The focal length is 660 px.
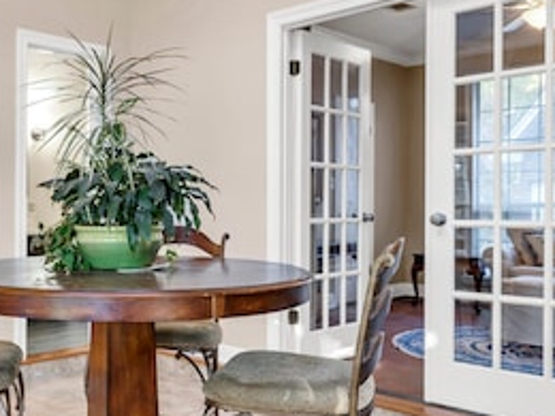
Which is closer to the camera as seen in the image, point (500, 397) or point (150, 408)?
point (150, 408)

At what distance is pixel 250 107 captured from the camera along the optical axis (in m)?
4.06

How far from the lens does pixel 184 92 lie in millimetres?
4360

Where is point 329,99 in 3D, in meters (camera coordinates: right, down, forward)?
(0.29, -0.68, 4.31)

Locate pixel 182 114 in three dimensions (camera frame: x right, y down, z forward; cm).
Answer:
(-64, -62, 436)

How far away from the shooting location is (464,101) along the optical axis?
3471mm

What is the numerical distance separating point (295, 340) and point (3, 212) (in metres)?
1.91

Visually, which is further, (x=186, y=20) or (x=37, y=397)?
(x=186, y=20)

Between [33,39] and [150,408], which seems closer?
[150,408]

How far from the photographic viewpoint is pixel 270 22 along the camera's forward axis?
396cm

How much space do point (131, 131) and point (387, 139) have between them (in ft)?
11.9

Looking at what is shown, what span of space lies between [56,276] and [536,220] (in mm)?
2237

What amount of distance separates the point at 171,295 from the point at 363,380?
22.9 inches

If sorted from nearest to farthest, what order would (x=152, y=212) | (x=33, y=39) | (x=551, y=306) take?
(x=152, y=212)
(x=551, y=306)
(x=33, y=39)

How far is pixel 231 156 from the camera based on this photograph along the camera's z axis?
416 centimetres

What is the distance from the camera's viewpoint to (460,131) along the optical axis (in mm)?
3471

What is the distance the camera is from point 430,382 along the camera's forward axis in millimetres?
3513

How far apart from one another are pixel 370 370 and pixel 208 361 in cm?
100

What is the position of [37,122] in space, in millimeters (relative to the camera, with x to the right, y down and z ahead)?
(-2230, -801, 5857)

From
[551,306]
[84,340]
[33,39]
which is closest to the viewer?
[551,306]

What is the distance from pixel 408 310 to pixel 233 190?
3140mm

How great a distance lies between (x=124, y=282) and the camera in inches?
68.7

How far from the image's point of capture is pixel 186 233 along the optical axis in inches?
112
